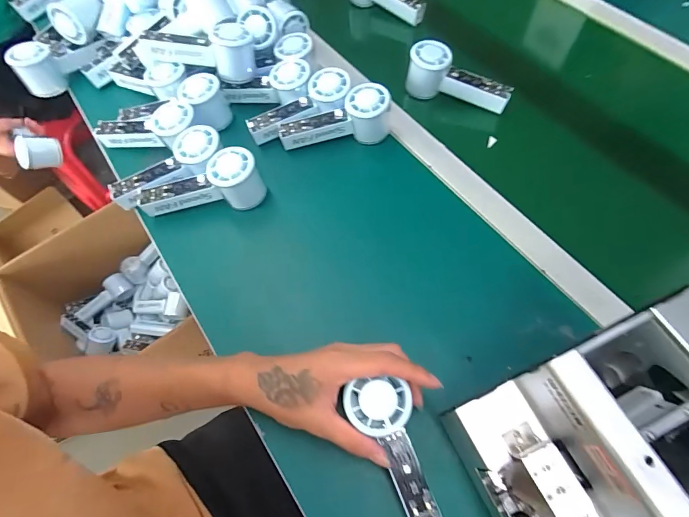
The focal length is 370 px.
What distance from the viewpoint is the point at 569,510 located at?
24.1 centimetres

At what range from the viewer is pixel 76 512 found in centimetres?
27.9

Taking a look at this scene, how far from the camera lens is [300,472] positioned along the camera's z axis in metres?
0.35

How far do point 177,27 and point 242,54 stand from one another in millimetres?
129

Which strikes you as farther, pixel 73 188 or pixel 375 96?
pixel 73 188

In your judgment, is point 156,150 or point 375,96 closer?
point 375,96

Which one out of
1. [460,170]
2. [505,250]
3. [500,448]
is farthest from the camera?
[460,170]

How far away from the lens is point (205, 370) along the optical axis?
0.35 m

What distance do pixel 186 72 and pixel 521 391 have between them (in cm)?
57.1

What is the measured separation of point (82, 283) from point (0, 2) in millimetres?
698

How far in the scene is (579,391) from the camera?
235 millimetres

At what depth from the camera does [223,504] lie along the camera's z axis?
47.4cm

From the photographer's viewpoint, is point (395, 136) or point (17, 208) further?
point (17, 208)

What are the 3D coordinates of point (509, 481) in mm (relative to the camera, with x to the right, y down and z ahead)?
(120, 162, 271)

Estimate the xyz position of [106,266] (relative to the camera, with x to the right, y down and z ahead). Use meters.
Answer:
(-0.637, 0.022, 1.001)

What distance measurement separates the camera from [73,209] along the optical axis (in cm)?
140.0

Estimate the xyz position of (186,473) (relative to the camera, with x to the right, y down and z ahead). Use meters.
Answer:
(-0.202, 0.274, 0.477)

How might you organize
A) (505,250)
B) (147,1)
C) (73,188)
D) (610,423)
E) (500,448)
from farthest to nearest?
(73,188) → (147,1) → (505,250) → (500,448) → (610,423)

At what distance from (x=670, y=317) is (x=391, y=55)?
2.221ft

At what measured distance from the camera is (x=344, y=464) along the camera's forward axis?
0.35 m

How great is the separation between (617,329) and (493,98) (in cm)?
38.8

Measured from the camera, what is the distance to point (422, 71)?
0.53 m

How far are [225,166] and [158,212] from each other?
110 mm
